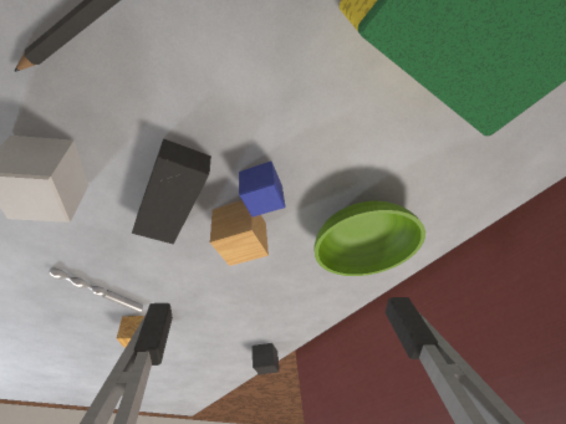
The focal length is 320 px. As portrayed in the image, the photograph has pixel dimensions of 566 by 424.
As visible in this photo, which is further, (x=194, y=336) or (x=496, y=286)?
(x=496, y=286)

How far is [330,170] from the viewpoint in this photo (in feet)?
0.732

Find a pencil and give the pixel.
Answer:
(74,23)

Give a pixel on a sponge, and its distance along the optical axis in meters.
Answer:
(489,39), 0.132 meters

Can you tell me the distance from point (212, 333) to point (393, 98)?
34.4 centimetres

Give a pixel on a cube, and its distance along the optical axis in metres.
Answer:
(261, 189), 0.196 metres

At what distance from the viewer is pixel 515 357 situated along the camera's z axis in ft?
1.736

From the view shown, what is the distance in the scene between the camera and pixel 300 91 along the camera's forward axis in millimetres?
178

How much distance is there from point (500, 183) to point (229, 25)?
0.218 m

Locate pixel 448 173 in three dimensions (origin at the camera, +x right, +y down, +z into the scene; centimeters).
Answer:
(11.3, -2.7, 23.7)

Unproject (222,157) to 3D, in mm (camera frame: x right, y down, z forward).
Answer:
(-41, -36, 204)

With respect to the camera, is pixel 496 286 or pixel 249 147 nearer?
pixel 249 147

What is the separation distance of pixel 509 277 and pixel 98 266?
61.3cm

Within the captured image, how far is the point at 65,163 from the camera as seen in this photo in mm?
171

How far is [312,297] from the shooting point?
352mm

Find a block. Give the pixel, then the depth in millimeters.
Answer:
(238,234), 213 millimeters

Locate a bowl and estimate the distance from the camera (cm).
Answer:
(368,239), 27.7 cm

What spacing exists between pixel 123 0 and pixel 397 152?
177 mm

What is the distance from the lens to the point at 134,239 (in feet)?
0.833

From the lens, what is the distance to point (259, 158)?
20.8 centimetres

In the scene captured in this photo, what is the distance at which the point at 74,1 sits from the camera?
0.433ft
